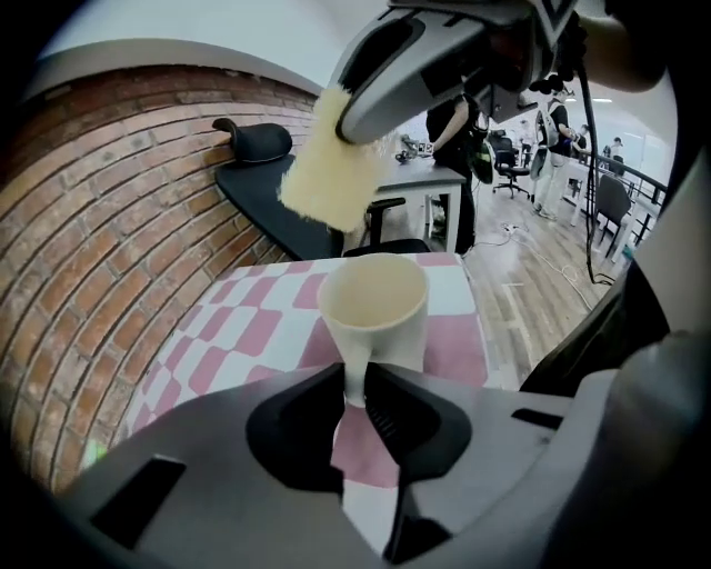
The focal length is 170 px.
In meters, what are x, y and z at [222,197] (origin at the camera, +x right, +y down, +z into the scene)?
(-0.428, -0.280, 0.427)

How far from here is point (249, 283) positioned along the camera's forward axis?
1.184 ft

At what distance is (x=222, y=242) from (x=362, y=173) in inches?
21.21

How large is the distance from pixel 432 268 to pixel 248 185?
487mm

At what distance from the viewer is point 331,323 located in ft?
0.385

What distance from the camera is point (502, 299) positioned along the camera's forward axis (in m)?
1.042

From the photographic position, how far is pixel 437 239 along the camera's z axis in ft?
5.372

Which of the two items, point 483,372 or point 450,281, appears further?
point 450,281

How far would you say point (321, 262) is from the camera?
0.347 metres

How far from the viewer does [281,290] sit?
1.012 feet

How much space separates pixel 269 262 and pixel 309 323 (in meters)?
0.513

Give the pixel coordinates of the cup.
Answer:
(372, 311)

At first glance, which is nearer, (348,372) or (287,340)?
(348,372)

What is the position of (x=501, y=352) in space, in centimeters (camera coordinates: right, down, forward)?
(89.1, 42.2, 78.6)

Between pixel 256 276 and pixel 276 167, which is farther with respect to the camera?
pixel 276 167

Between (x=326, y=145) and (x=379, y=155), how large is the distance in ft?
0.140

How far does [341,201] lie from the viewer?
0.400ft

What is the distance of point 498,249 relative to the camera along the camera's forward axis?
1438 millimetres
